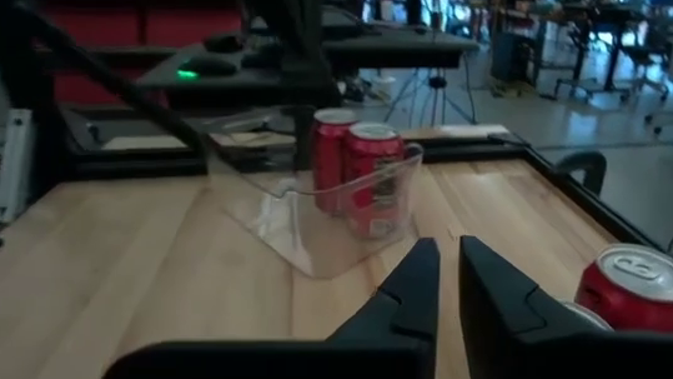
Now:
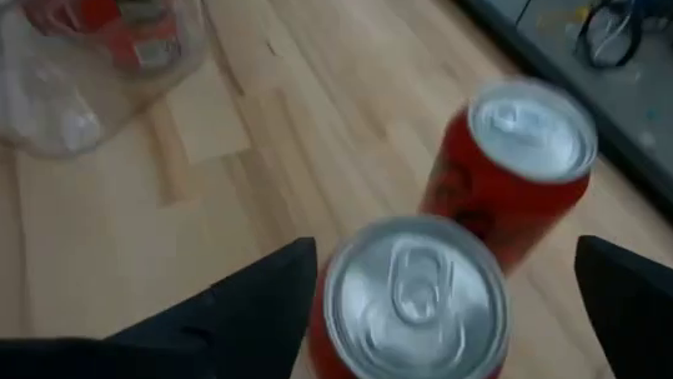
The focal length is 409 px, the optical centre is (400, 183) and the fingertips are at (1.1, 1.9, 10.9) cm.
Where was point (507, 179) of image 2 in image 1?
[627, 297]
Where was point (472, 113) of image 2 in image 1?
[600, 259]
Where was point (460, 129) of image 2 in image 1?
[592, 268]
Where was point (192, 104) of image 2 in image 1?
[396, 260]
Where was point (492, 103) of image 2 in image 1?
[613, 256]
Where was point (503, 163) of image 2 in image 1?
[623, 285]
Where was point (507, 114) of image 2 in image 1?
[625, 262]
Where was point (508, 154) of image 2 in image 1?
[626, 281]
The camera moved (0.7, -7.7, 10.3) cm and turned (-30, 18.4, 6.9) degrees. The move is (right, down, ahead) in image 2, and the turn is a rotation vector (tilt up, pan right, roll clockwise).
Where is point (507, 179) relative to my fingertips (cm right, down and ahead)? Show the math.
Same point in image 1: (627, 297)
Lens distortion: small
With the camera's turn undone = (627, 297) rotated by (30, -18.4, -6.9) degrees = (474, 58)
Parallax in y = 58 - 179 = -121 px
Pixels from centre = 58 - 183 = -125 px
Depth = (focal length · move down - pixels from centre · move ahead) / parallax = (409 · (-7.7) - (-125) · 10.3) / (-121) = (-3149.3 - (-1287.5)) / (-121) = -1861.8 / (-121) = 15.4 cm
Right of the camera = (x - centre x) · depth / focal length = (507 - 400) · 15.4 / 409 = 4.0 cm
Down from the camera = (y - centre y) · depth / focal length = (179 - 183) · 15.4 / 409 = -0.2 cm
From the fingertips = (right, down, depth) - fingertips = (4.0, -0.2, 15.4) - (1.1, 1.9, 10.9) = (2.9, -2.1, 4.5) cm
Between the fingers? no
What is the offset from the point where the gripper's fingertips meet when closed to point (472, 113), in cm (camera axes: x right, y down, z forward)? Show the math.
Same point in image 1: (600, 259)
Lens distortion: small
With the camera's turn undone = (600, 259) rotated by (30, -18.4, -6.9) degrees = (453, 24)
Parallax in y = 24 - 113 = -89 px
Pixels from centre = 24 - 183 = -159 px
Depth = (focal length · move down - pixels from centre · move ahead) / parallax = (409 · (-7.7) - (-159) · 10.3) / (-89) = (-3149.3 - (-1637.7)) / (-89) = -1511.6 / (-89) = 17.0 cm
Right of the camera = (x - centre x) · depth / focal length = (472 - 400) · 17.0 / 409 = 3.0 cm
Down from the camera = (y - centre y) · depth / focal length = (113 - 183) · 17.0 / 409 = -2.9 cm
From the fingertips = (right, down, depth) - fingertips = (3.0, -2.9, 17.0) - (1.1, 1.9, 10.9) = (1.9, -4.8, 6.1) cm
Between the fingers? no
